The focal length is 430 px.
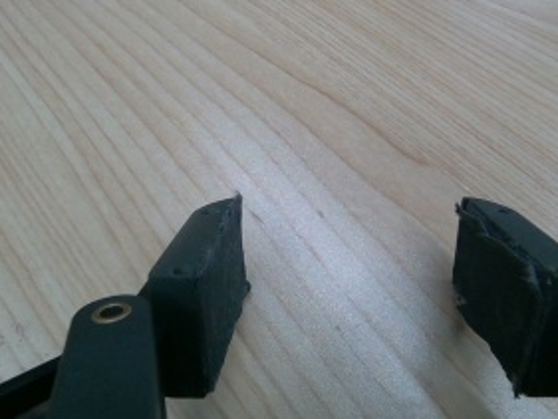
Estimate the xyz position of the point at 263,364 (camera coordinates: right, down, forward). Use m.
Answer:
(-0.003, 0.035, 0.100)

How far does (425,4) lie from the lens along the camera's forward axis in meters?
0.161

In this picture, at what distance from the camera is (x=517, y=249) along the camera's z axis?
69 mm

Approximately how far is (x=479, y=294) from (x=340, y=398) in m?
0.038

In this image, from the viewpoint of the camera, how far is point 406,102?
0.137 m

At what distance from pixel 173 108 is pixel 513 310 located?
0.376 feet

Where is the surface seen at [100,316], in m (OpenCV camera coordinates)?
(-0.025, 0.015, 0.064)

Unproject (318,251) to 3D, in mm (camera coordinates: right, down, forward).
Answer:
(11, 11, 113)

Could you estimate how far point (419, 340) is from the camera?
0.099 metres

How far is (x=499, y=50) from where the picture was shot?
146 millimetres

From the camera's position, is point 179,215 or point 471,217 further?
point 179,215

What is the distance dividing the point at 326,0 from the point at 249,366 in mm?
137

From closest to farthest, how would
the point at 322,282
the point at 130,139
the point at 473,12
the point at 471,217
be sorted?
1. the point at 471,217
2. the point at 322,282
3. the point at 130,139
4. the point at 473,12

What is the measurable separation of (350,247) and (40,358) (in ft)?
0.257

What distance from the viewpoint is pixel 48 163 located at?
134mm

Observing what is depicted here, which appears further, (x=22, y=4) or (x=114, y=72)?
(x=22, y=4)

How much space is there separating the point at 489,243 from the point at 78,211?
106 millimetres

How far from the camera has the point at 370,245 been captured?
11.3 centimetres

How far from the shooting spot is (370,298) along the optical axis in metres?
0.105

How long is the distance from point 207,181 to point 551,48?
12.9cm

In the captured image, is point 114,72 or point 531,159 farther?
point 114,72

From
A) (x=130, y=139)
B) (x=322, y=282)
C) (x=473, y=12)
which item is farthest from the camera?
(x=473, y=12)

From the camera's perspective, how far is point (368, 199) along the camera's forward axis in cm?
12.0
